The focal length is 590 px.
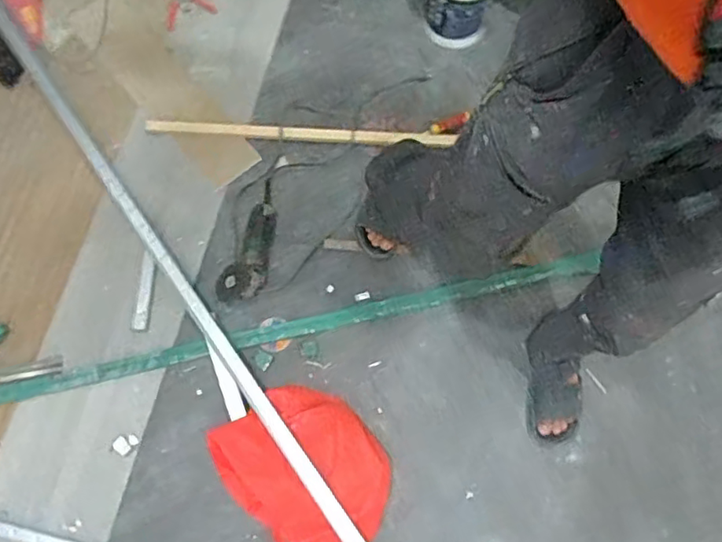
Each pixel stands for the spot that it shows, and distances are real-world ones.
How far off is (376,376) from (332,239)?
374 millimetres

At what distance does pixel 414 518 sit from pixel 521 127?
975 millimetres

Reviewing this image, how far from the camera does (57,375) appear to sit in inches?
55.94

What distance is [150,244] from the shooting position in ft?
4.881

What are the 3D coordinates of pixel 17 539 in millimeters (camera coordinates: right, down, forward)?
(-761, 595, 1292)

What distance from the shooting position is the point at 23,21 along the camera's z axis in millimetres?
1735

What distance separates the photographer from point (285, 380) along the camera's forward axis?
137.8cm

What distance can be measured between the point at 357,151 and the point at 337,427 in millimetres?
730

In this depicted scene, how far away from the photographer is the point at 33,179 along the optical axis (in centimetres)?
159.8

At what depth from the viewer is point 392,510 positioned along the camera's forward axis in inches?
50.64

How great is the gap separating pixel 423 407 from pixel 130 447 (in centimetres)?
68.6

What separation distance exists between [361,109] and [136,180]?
0.628 m

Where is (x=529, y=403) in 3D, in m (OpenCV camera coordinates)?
(0.405, 0.319, 1.383)

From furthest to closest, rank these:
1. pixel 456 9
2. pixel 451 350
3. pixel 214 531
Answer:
pixel 456 9 → pixel 451 350 → pixel 214 531

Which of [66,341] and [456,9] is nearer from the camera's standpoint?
[66,341]

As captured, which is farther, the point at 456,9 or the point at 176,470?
the point at 456,9

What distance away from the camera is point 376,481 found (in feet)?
4.256

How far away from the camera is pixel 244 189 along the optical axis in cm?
158.2

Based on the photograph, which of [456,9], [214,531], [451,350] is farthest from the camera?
[456,9]

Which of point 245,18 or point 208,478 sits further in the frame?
point 245,18

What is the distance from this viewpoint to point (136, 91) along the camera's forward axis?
5.726ft

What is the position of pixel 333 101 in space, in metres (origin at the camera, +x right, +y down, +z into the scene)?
(-0.074, -0.466, 1.666)

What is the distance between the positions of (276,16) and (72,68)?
23.52 inches
